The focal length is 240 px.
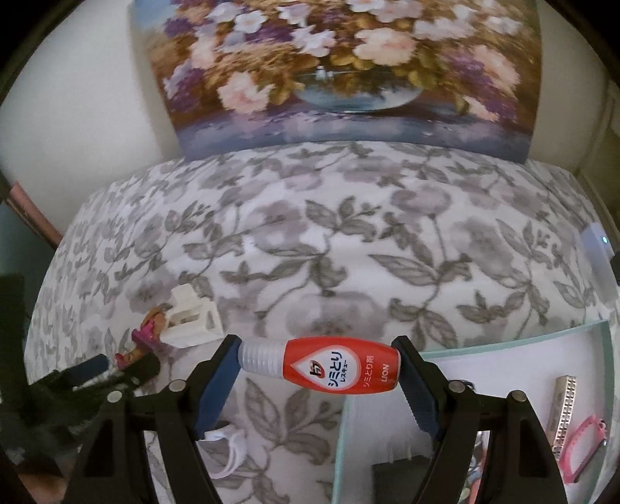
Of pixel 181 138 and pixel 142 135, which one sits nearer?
pixel 181 138

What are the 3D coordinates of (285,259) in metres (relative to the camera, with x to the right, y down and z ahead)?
(-0.026, -0.013, 0.219)

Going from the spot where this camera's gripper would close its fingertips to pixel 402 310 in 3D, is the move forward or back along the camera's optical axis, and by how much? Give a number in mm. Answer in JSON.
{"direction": "forward", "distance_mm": 50}

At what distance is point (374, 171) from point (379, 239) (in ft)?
0.34

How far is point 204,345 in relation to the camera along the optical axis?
0.626ft

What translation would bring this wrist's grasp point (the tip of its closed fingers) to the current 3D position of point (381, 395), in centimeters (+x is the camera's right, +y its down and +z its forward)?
(4.6, 5.0, 1.9)

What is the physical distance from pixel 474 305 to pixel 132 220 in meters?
0.48

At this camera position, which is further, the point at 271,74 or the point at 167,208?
the point at 167,208

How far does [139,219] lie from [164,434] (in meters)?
0.38

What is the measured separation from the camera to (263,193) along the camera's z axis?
0.27m

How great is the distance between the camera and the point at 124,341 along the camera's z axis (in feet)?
0.67

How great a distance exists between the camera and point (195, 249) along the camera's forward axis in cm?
24.6

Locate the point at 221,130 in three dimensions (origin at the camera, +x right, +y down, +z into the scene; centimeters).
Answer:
(-14.8, -22.8, 31.0)

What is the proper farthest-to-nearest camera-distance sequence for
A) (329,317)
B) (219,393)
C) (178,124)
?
(178,124)
(329,317)
(219,393)

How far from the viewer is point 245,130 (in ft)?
1.01

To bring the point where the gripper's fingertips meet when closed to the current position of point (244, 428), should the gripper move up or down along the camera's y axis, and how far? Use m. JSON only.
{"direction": "down", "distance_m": 0.084}

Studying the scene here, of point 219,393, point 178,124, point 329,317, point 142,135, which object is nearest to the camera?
point 219,393

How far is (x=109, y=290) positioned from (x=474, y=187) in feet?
1.65

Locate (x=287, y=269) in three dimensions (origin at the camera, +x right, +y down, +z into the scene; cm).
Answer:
(-2.4, -0.4, 21.3)

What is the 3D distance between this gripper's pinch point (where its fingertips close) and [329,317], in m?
0.06

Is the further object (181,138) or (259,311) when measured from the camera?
(181,138)

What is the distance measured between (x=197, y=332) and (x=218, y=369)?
10.7 centimetres

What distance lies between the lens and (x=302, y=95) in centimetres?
25.8

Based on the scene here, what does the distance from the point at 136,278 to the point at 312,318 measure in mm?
233

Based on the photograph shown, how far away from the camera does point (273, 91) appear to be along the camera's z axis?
25.5 cm

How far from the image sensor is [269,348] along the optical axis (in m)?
0.10

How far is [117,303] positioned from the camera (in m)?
0.22
